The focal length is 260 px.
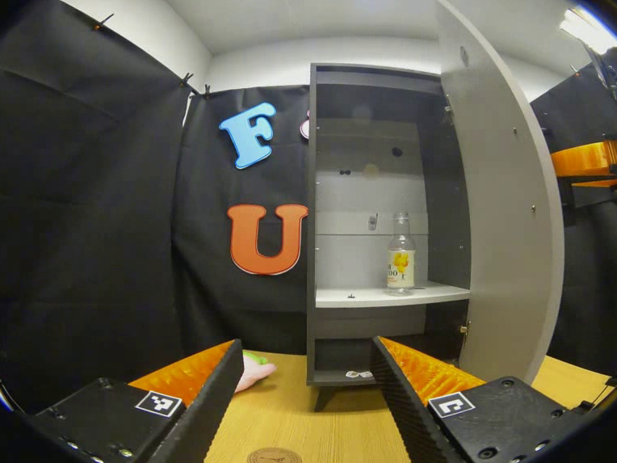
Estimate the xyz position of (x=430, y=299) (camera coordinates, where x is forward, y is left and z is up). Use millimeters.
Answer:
(445, -236, -150)

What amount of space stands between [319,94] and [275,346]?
946 millimetres

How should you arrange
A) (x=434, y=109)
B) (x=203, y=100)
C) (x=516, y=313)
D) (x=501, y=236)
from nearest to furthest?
1. (x=516, y=313)
2. (x=501, y=236)
3. (x=434, y=109)
4. (x=203, y=100)

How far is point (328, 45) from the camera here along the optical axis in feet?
4.89

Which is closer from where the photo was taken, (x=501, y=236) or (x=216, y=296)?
(x=501, y=236)

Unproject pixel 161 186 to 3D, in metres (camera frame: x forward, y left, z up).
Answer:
(0.884, 0.576, 0.199)

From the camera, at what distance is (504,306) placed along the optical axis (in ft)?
1.06

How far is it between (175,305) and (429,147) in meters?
1.11

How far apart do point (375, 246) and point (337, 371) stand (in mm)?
406

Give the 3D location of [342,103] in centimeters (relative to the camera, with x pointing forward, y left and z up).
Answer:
(64.9, -9.4, 41.2)

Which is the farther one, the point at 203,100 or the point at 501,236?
the point at 203,100

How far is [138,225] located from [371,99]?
894 millimetres

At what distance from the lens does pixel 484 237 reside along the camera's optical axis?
407 mm

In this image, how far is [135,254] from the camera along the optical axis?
0.77m

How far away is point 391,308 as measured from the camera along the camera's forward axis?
2.244 ft

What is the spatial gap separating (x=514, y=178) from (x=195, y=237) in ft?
3.30

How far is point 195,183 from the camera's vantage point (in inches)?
38.14

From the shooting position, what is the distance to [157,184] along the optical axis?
2.842 feet

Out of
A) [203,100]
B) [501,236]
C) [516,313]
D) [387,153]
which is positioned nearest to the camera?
[516,313]

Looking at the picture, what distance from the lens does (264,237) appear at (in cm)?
92.8

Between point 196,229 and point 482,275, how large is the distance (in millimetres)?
943

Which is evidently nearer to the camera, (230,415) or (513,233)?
(513,233)

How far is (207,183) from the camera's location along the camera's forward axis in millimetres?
979
